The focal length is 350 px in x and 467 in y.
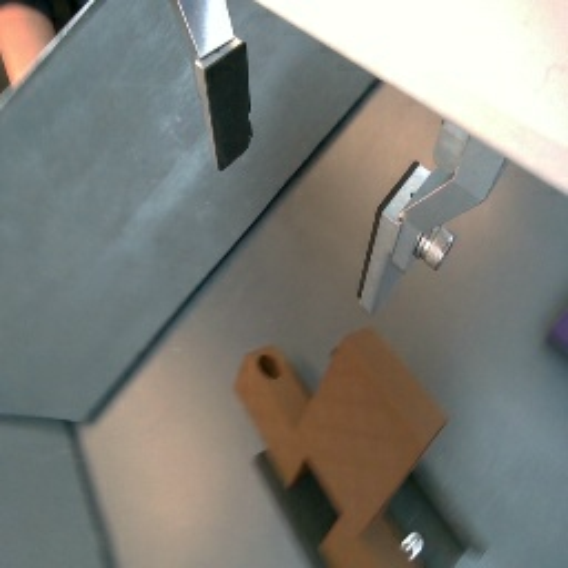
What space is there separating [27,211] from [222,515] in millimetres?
268

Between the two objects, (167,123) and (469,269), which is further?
(167,123)

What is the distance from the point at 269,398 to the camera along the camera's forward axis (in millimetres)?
248

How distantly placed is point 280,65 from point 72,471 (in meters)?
0.356

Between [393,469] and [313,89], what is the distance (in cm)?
27.9

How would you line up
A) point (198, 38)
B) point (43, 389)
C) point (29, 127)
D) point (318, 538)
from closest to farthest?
point (198, 38), point (318, 538), point (29, 127), point (43, 389)

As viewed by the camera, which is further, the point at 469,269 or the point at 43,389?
the point at 43,389

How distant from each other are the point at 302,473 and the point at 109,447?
19.9cm

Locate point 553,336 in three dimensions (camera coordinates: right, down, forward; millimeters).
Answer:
(196, 28, 244)

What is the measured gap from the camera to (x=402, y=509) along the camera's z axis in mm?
237

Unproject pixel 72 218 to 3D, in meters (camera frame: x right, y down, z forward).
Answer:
(-0.193, -0.046, 0.322)

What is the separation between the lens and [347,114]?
36.7 cm

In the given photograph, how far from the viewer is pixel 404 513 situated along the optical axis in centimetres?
23.6

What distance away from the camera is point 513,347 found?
0.254m

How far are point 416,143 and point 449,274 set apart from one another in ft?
0.353

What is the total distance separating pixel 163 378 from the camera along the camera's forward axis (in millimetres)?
338

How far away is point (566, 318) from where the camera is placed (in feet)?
0.739

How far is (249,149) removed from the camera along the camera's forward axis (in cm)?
34.3

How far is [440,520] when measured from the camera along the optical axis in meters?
0.229

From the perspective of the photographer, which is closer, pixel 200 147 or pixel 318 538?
pixel 318 538

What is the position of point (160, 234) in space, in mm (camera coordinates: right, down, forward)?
(-114, -36, 338)

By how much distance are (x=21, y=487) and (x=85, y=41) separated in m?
0.304

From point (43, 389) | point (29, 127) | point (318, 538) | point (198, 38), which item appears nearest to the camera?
point (198, 38)
